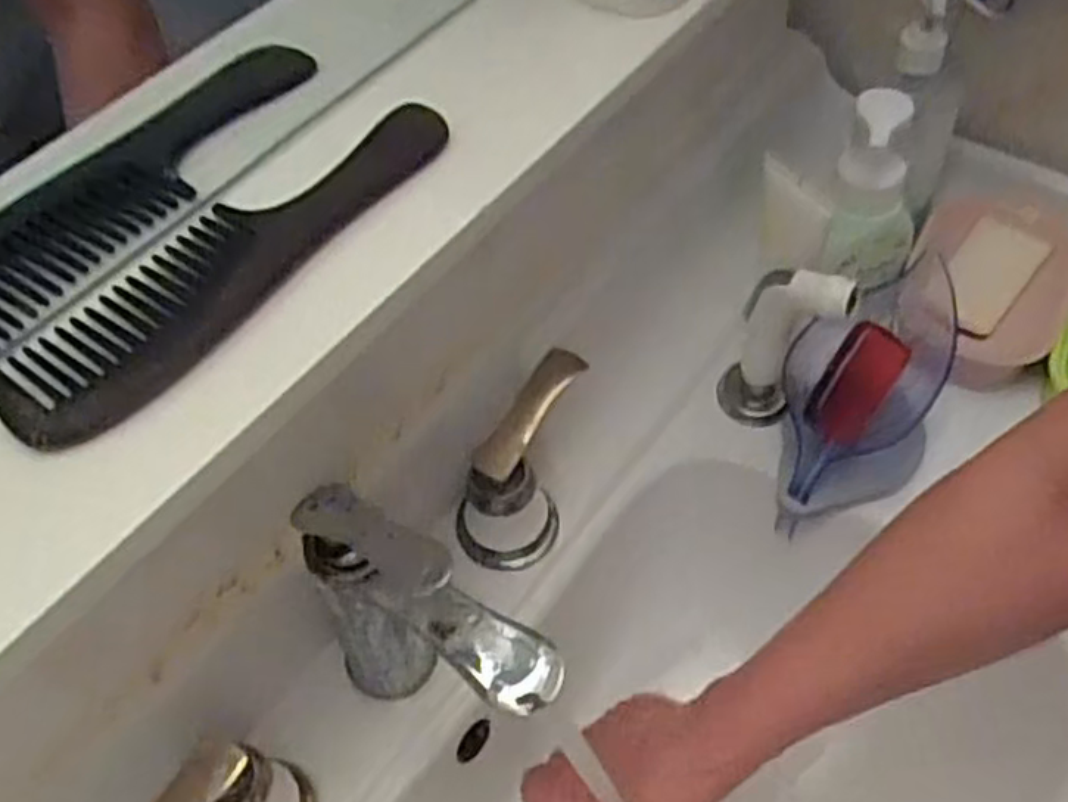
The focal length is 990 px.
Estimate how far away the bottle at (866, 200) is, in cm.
64.3
